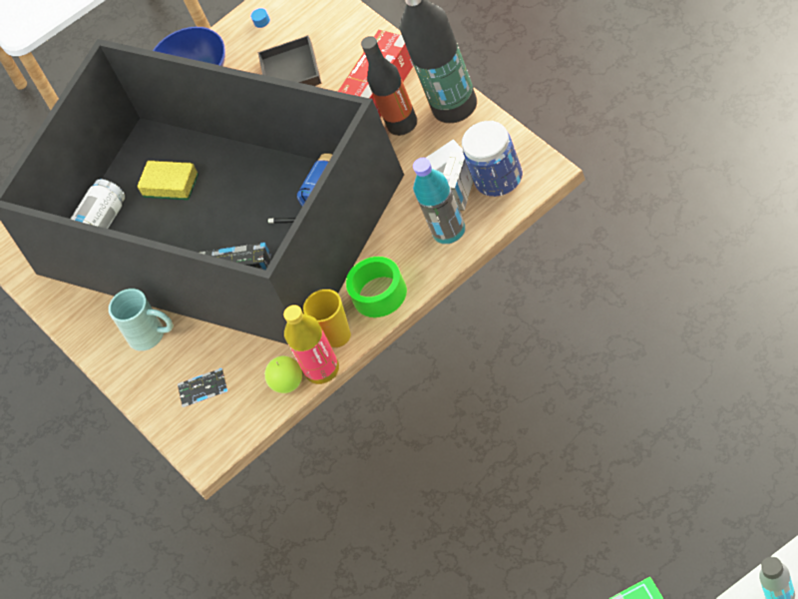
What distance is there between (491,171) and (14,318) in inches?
58.32

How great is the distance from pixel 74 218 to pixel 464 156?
2.472 ft

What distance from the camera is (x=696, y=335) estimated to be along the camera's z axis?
4.68 meters

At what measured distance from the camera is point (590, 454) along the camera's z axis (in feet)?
15.05

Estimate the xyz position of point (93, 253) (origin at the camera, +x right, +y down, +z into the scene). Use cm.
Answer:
(-54.7, -8.3, 418.7)

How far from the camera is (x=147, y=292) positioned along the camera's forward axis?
4.22 metres

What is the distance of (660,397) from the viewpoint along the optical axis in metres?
4.62

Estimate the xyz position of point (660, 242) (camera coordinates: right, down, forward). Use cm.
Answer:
(54.1, -11.9, 483.8)

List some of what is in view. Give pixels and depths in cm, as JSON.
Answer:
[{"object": "cup", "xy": [329, 315], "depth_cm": 410.7}, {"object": "bottle", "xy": [388, 90], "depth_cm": 424.6}]

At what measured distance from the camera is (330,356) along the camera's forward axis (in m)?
4.04

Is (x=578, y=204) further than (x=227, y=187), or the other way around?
(x=578, y=204)

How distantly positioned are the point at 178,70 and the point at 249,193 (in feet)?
0.86

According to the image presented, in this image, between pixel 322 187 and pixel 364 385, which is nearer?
pixel 322 187

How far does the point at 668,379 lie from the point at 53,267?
1.24 m

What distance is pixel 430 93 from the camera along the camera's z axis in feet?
14.02

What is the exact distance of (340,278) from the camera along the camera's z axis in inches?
164.05

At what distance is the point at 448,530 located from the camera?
15.008 ft

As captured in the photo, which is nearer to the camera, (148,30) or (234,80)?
(234,80)
